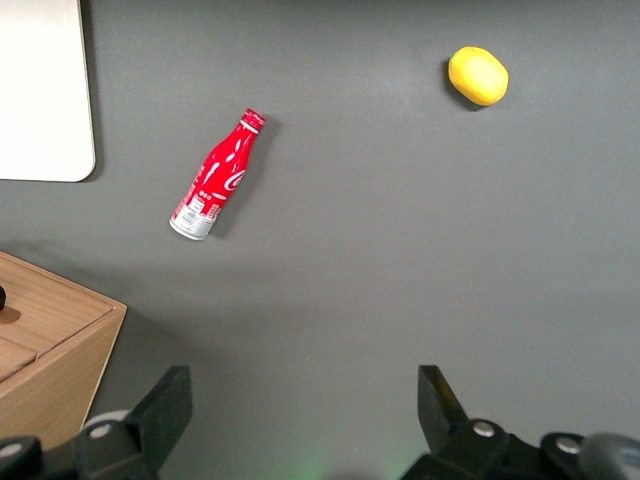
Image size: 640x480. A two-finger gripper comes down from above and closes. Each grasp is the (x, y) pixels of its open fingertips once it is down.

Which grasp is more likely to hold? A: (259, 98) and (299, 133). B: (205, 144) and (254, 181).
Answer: B

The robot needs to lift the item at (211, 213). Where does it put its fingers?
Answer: [[200, 160], [245, 189]]

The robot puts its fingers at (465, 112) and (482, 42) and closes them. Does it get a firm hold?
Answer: Yes

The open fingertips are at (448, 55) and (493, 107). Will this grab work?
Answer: Yes

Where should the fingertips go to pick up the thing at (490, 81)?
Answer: [[456, 101], [494, 53]]

